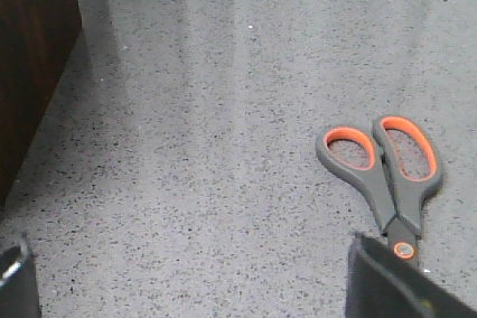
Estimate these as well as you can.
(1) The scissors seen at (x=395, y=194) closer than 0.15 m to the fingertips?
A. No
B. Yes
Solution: A
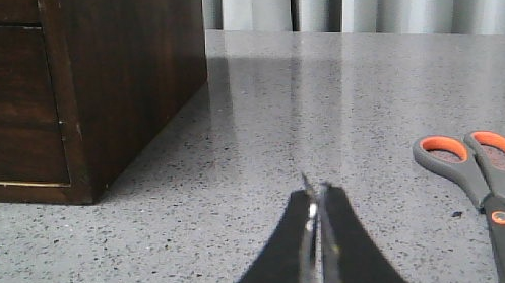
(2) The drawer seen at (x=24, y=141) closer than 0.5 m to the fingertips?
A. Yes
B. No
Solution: A
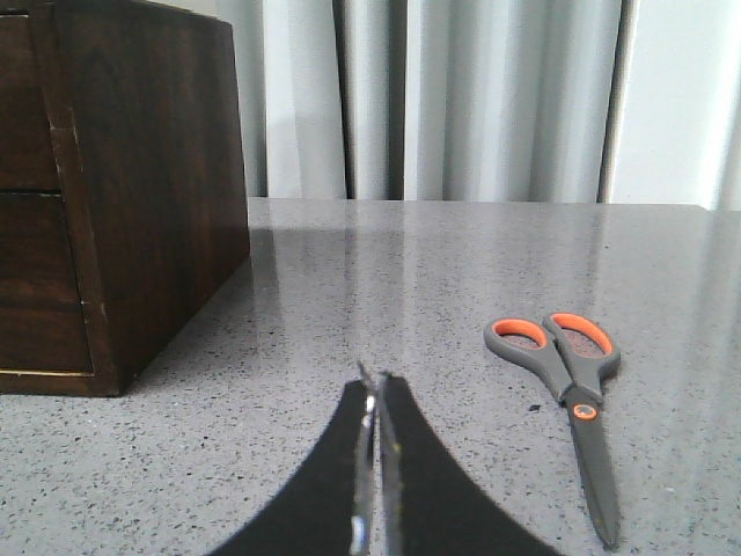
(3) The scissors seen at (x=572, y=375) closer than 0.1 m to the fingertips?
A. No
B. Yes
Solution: A
